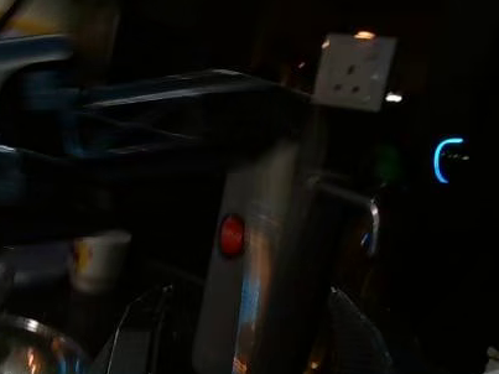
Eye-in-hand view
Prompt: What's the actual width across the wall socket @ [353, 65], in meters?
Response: 0.078 meters wide.

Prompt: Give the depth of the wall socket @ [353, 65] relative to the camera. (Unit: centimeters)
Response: The depth is 57.1 centimeters.

